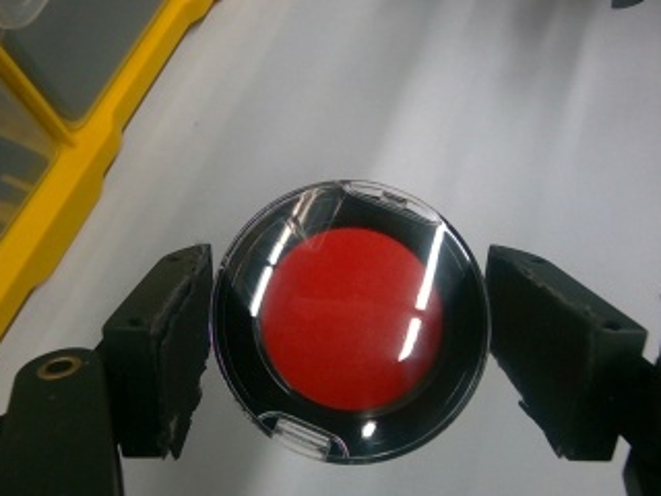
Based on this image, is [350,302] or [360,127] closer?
[350,302]

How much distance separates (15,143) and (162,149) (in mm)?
73

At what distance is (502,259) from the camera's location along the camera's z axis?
0.091m

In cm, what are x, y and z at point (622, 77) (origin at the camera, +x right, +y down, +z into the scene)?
(17.5, -10.2, 27.6)

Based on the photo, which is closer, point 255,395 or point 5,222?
point 255,395

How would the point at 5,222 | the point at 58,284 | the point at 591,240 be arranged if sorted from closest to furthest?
the point at 5,222 < the point at 58,284 < the point at 591,240

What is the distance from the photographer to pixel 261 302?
0.282ft

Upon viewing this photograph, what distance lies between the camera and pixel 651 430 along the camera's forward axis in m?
0.063

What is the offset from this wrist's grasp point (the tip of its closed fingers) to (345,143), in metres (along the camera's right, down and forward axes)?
(0.004, -0.064, 0.132)

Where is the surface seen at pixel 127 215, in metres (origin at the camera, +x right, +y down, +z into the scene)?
(-0.103, -0.016, 0.221)

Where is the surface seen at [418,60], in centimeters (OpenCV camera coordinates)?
(5.2, -11.1, 26.8)

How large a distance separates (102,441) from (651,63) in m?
0.348

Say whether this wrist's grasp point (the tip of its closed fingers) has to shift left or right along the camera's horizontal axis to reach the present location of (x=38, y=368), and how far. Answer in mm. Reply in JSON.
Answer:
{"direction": "left", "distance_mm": 45}

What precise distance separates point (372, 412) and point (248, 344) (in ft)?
0.085

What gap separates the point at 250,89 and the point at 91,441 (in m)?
0.233

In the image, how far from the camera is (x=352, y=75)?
0.261 meters

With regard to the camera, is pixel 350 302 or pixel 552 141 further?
pixel 552 141

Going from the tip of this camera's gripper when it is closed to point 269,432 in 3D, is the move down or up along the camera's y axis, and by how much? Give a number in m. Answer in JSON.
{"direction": "down", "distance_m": 0.026}

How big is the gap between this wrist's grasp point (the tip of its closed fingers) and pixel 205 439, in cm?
12.3

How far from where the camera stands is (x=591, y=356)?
6.6cm

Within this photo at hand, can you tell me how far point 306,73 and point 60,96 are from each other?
0.428 ft

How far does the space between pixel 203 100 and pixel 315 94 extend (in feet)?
0.206

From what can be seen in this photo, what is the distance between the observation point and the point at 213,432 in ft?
0.632

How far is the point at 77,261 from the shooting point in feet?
0.693

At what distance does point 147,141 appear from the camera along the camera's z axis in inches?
9.29

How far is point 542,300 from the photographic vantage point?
3.04 inches

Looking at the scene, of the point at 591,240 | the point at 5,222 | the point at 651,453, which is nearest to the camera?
the point at 651,453
